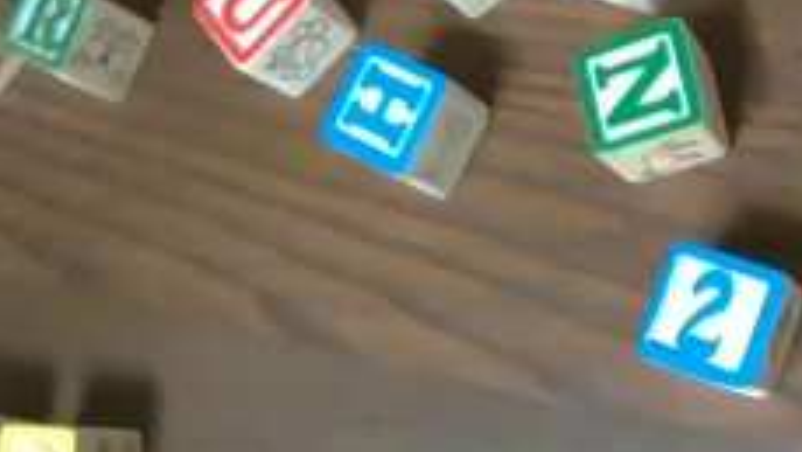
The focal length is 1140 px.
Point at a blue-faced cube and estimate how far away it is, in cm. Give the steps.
Position in the image: (723, 299)
Edges: (652, 297), (788, 343)
Size in pixels = √((788 − 652)² + (343 − 297)²) = 144 px
Actual size ≈ 3.4 cm
Depth = focal length × actual size ÷ size in pixels = 1140 × 3.4 ÷ 144 = 26.9 cm
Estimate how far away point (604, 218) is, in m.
0.315
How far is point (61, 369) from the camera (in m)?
0.376
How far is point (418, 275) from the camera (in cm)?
33.3
